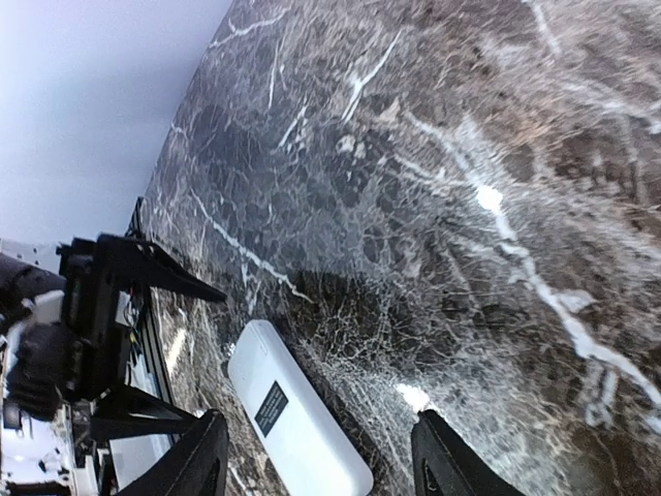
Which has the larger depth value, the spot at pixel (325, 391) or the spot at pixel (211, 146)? the spot at pixel (211, 146)
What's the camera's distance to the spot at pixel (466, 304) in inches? Around 5.4 inches.
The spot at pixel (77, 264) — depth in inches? Around 7.3 inches.
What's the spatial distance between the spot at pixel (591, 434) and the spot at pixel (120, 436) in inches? My estimate is 10.1 inches.
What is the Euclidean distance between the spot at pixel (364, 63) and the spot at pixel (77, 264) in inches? I get 8.9 inches.
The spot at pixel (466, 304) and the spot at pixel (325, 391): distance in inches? Around 3.8 inches.
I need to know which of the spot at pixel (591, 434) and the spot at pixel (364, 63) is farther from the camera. That would be the spot at pixel (364, 63).
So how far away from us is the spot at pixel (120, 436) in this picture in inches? Estimated at 7.4 inches.
